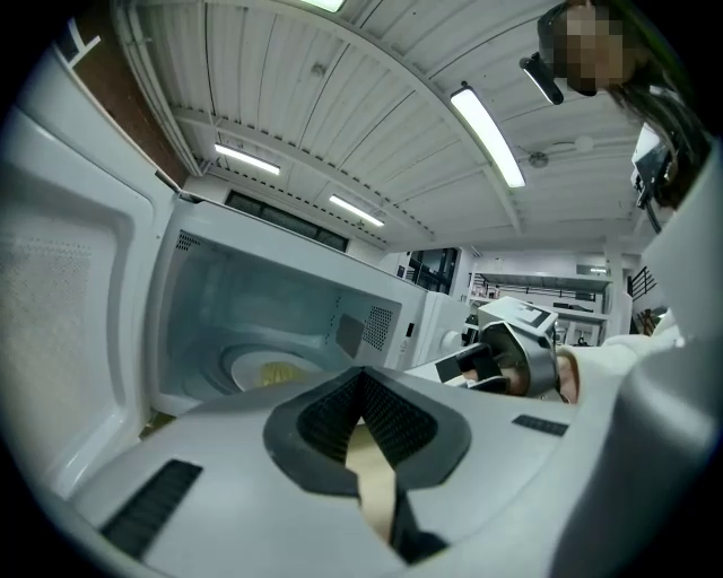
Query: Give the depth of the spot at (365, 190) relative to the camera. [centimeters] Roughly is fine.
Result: Roughly 303 centimeters.
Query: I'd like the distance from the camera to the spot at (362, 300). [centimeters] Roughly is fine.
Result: Its depth is about 36 centimeters.
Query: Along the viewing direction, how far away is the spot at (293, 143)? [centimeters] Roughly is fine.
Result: The spot at (293, 143) sits about 219 centimeters away.
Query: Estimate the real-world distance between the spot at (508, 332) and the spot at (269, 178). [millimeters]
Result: Estimated: 4635 millimeters.
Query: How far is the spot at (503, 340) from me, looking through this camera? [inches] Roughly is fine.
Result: Maybe 4 inches.
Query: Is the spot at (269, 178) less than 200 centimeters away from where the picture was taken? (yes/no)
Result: No.
